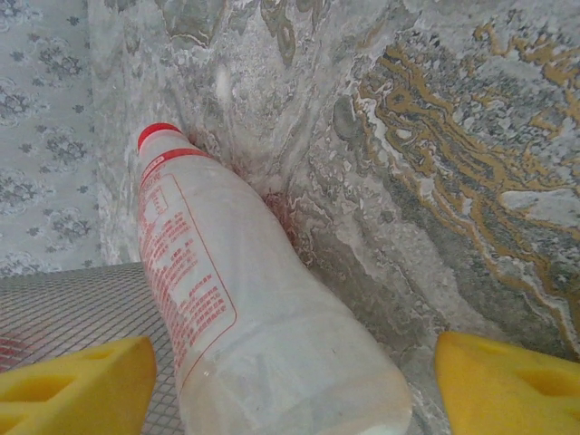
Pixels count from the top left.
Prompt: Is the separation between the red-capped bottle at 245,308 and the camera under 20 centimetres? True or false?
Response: True

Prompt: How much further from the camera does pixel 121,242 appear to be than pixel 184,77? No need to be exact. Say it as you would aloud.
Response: Seventeen centimetres

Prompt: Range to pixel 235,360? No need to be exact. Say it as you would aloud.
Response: Eight centimetres

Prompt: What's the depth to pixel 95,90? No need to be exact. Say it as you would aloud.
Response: Forty-five centimetres

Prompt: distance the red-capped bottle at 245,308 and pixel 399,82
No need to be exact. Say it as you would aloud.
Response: Eight centimetres

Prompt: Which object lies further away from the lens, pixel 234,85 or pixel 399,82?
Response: Pixel 234,85

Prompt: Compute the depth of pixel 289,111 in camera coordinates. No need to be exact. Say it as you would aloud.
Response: Fifteen centimetres

